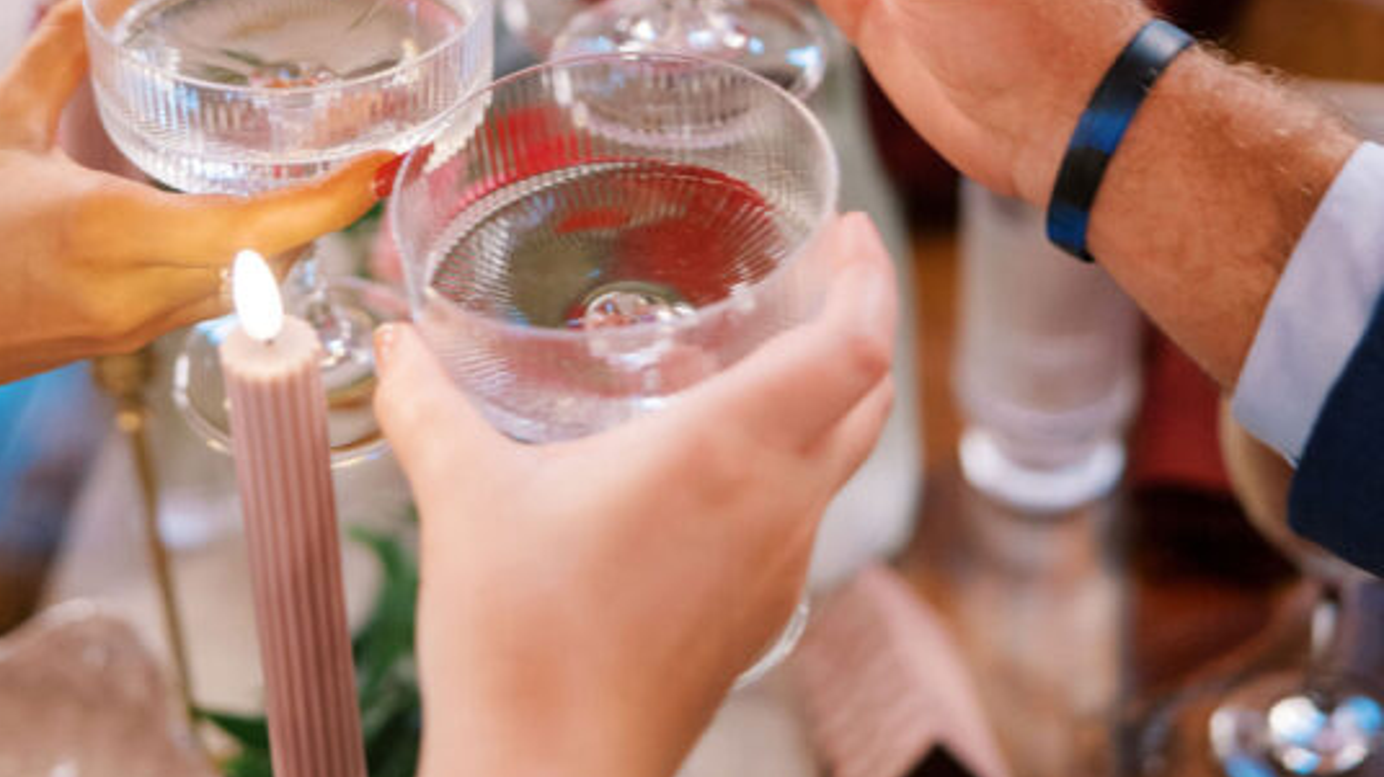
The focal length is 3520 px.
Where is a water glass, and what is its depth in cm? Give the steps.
Location: (1039, 362)
Endpoints: (1008, 197), (1065, 509)
Apparent size = sqrt((1065 - 1008)^2 + (509 - 197)^2) = 317 px
Physical size ≈ 10.4 cm
Depth = focal length * physical size / apparent size = 3520 * 10.4 / 317 = 115.5 cm
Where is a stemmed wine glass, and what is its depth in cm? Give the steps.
Location: (613, 238)
Endpoints: (417, 316), (830, 151)
Apparent size = sqrt((830 - 417)^2 + (316 - 151)^2) = 445 px
Physical size ≈ 11.4 cm
Depth = focal length * physical size / apparent size = 3520 * 11.4 / 445 = 90.2 cm
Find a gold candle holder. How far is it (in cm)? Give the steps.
Location: (138, 440)
Endpoints: (122, 352), (189, 718)
Apparent size = sqrt((189 - 122)^2 + (718 - 352)^2) = 372 px
Physical size ≈ 10.8 cm
Depth = focal length * physical size / apparent size = 3520 * 10.8 / 372 = 102.2 cm
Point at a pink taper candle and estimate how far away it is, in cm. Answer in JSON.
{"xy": [300, 610], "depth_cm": 80.2}
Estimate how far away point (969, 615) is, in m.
1.114
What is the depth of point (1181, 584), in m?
1.125
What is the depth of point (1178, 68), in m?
0.961
